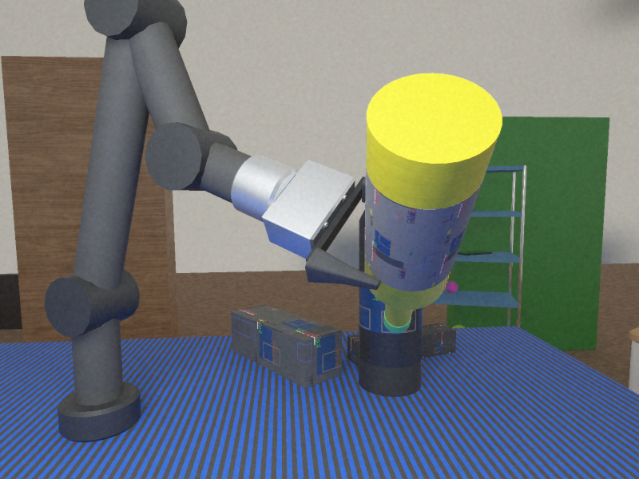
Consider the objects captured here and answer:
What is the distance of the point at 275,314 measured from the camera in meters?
0.73

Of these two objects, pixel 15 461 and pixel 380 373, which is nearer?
pixel 15 461

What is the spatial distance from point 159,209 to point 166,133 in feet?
5.86

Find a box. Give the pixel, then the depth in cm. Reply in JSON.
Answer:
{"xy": [287, 344], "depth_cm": 63.1}

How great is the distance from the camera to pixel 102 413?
1.571 feet

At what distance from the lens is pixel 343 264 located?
0.36 metres

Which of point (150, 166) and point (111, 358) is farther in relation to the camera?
point (111, 358)

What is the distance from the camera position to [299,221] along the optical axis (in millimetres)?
380

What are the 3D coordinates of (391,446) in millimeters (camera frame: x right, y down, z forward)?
(77, 221, 468)

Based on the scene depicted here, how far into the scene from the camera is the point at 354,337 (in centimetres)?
70.5

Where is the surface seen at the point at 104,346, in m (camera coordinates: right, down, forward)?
(-0.241, 0.119, 0.491)

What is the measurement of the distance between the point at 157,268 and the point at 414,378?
70.45 inches

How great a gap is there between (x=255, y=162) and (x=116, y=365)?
11.57 inches

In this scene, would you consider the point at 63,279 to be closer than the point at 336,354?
Yes

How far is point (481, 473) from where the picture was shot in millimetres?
421

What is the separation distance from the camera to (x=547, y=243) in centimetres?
241.7

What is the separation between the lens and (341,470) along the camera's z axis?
42.8 centimetres

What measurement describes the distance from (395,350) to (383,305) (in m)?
0.06

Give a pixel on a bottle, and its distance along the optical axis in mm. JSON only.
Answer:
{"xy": [422, 184], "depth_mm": 247}
